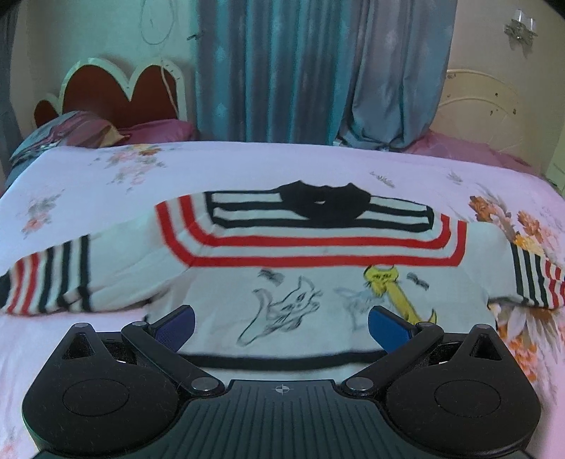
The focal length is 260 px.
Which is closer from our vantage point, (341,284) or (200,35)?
(341,284)

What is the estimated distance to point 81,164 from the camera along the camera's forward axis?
0.488m

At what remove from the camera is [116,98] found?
51.19 inches

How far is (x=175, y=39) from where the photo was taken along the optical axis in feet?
3.720

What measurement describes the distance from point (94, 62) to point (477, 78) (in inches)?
102.14

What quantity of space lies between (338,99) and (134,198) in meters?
1.338

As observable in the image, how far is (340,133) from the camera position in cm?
148.3

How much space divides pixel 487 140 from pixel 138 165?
2216 millimetres

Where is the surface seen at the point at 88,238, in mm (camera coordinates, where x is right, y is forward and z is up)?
(-305, 338, 7)

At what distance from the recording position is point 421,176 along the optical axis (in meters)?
0.527

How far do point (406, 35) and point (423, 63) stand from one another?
0.193 metres

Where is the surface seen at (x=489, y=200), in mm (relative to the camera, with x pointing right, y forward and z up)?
(501, 485, 103)

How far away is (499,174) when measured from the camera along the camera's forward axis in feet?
1.904

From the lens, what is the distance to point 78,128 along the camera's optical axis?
1.014m

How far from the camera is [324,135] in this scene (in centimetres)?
154.5

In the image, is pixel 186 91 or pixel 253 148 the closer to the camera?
pixel 253 148

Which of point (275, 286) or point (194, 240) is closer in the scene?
point (275, 286)
